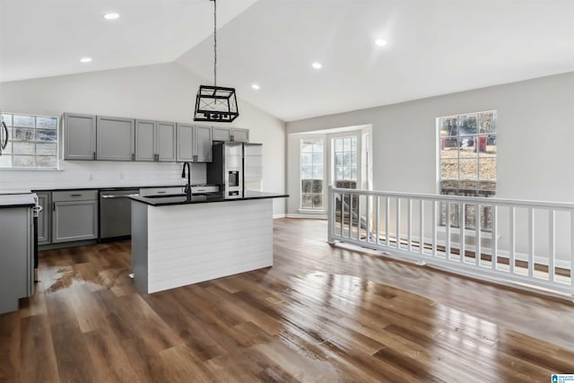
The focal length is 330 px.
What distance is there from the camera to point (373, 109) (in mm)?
6422

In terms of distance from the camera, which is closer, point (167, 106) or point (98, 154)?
point (98, 154)

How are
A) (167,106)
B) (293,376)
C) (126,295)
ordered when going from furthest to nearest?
(167,106) → (126,295) → (293,376)

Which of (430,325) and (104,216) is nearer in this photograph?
(430,325)

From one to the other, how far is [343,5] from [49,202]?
191 inches

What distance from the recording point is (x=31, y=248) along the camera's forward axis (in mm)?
3182

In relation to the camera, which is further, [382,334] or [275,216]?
[275,216]

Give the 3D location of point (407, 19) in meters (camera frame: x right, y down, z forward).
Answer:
(1.38, -1.97, 3.83)

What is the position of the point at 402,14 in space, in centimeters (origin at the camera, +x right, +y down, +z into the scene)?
(130, -200, 379)

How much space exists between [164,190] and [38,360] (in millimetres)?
4019

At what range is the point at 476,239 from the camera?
3.67 meters

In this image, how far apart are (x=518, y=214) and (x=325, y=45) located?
3602mm

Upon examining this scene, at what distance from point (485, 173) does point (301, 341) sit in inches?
164

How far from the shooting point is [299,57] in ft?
17.5

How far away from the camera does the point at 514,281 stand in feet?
11.2

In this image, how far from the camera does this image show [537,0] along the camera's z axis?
318 cm

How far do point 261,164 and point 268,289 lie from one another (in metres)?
4.22

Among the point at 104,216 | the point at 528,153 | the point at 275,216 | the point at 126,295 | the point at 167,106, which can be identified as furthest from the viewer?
the point at 275,216

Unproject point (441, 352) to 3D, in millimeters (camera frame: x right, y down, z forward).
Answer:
(1004, 1048, 2174)

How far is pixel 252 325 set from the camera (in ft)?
8.50

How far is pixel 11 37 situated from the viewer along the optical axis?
311cm

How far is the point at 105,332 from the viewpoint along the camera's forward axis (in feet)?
8.09

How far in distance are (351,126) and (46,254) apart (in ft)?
18.7
